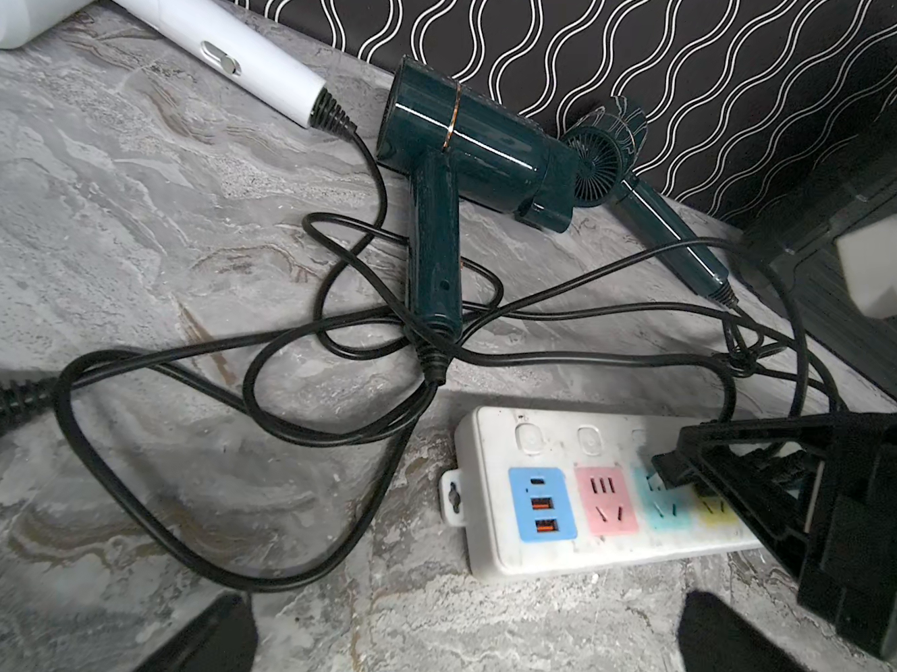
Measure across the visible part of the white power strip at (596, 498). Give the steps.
Actual size ≈ 7.8 cm
Edges: (586, 413), (604, 566)
Size in the image = √((604 − 586)² + (566 − 413)²) = 154 px
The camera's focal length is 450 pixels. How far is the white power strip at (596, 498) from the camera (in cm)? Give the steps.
Depth = focal length × actual size ÷ size in the image = 450 × 7.8 ÷ 154 = 22.8 cm
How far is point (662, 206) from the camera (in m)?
0.418
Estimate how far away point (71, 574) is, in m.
0.162
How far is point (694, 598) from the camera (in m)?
0.095
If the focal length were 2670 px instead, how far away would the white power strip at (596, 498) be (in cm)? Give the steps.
Depth = focal length × actual size ÷ size in the image = 2670 × 7.8 ÷ 154 = 135.2 cm
